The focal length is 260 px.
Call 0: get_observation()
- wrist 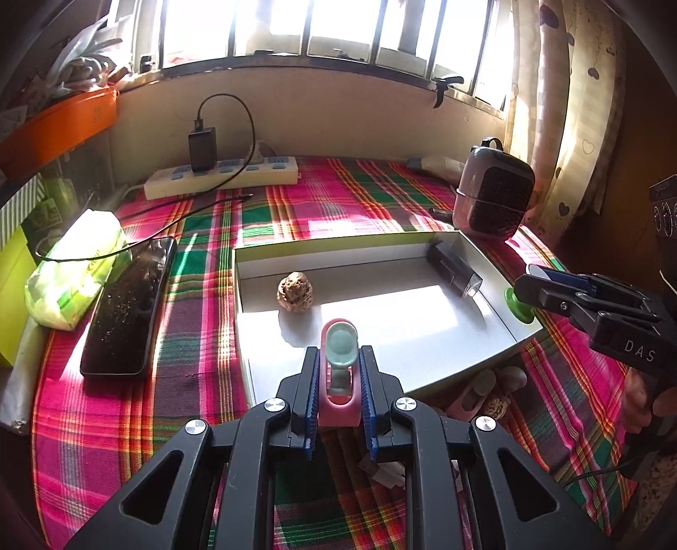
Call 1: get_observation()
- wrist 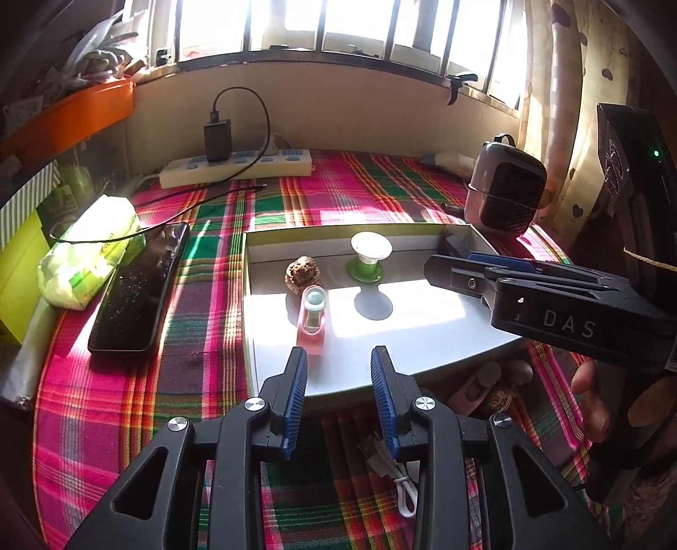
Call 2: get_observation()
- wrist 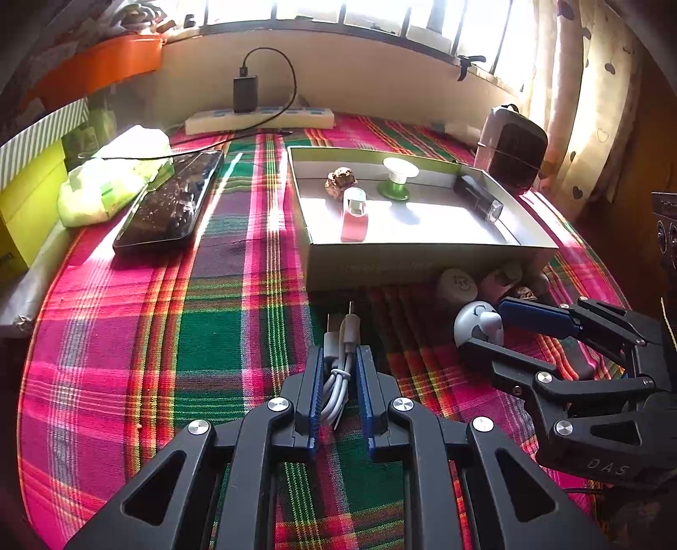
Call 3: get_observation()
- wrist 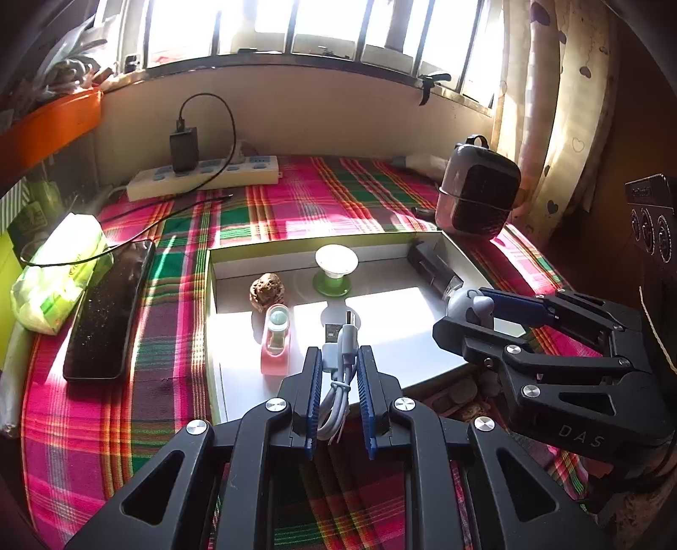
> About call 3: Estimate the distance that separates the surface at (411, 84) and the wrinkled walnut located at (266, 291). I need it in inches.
21.5
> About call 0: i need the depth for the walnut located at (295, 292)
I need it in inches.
7.4
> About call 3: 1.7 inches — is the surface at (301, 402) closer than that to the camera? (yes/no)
no
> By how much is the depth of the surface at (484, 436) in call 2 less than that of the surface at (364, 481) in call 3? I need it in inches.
2.6
